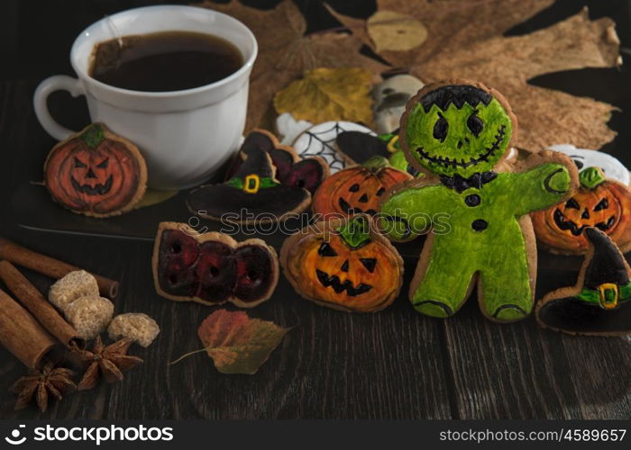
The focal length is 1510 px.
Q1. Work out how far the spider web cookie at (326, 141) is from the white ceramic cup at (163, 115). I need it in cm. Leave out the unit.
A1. 10.7

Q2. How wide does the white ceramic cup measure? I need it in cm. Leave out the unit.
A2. 9.8

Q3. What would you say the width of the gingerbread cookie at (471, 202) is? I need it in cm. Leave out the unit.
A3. 9.4

